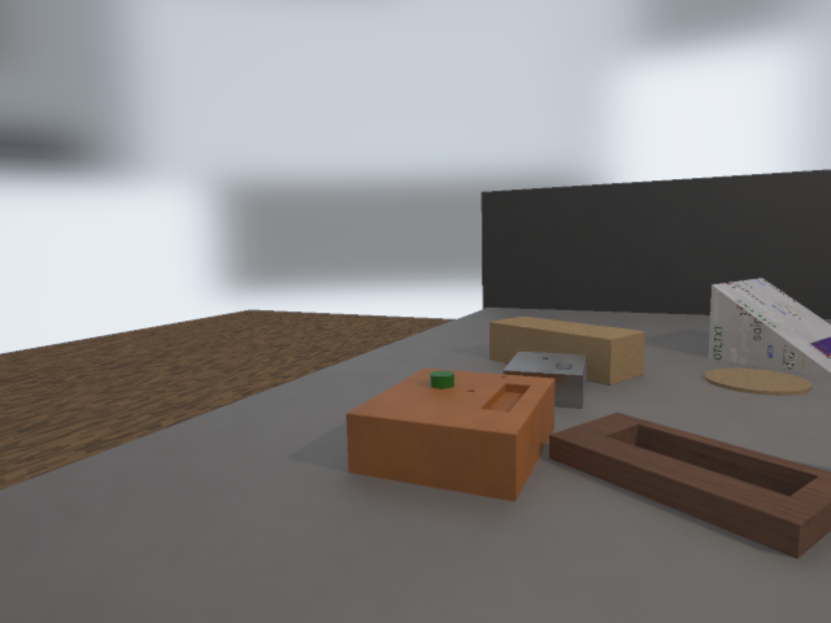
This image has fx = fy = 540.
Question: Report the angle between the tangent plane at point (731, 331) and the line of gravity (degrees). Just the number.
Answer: 0

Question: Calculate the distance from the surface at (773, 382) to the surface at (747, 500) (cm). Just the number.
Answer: 32

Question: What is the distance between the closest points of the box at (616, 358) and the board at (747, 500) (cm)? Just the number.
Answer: 14

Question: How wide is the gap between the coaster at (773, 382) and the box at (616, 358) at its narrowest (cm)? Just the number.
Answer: 6

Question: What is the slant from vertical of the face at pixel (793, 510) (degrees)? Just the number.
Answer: 90

